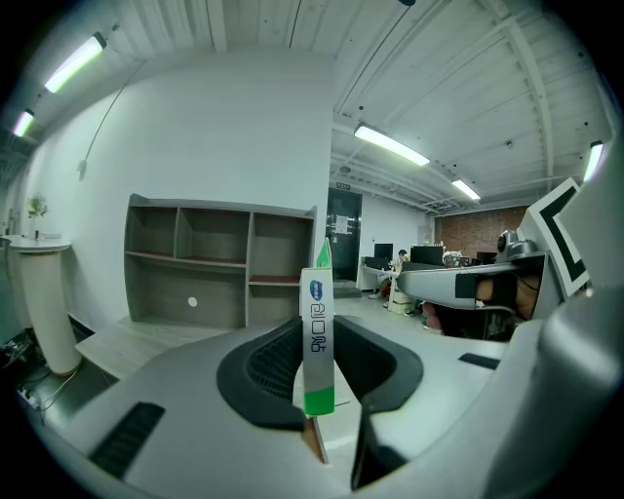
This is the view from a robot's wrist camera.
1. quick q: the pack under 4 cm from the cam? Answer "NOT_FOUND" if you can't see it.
no
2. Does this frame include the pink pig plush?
no
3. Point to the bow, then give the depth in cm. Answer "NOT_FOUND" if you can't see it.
NOT_FOUND
